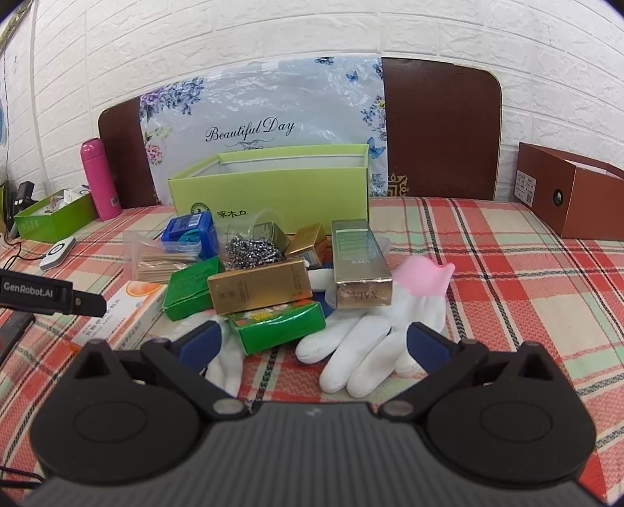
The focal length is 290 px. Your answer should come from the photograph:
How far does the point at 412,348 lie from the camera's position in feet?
0.393

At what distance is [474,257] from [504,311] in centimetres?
9.1

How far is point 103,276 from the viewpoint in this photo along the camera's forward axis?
330mm

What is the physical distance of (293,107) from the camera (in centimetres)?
44.3

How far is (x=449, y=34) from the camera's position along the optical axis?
34.7 centimetres

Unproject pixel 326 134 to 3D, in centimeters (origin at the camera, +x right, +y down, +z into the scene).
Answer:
(2.2, -20.3, 45.8)

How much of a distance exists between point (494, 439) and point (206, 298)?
25.1cm

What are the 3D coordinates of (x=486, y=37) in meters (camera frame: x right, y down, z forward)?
(0.305, -0.385, 0.330)

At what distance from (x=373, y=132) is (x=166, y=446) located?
486 mm

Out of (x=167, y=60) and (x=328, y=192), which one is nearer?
(x=328, y=192)

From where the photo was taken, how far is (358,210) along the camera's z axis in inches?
13.50

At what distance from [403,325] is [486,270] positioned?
6.01 inches

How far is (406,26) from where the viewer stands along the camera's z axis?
357 millimetres

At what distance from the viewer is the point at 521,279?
26.1 centimetres

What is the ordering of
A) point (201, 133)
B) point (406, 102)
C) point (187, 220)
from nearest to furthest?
point (187, 220) < point (406, 102) < point (201, 133)

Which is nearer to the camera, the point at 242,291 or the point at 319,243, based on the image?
the point at 242,291

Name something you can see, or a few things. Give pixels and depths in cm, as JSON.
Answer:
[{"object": "tall gold-green box", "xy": [361, 261], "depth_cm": 21.4}, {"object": "gold box", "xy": [259, 285], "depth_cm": 22.3}, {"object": "steel scourer", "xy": [250, 250], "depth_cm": 25.3}, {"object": "floral bag", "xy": [257, 129], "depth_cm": 47.1}, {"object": "open lime-green box", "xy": [273, 191], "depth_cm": 35.0}, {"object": "orange-white medicine box", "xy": [125, 312], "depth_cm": 23.7}]

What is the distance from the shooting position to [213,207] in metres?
0.377
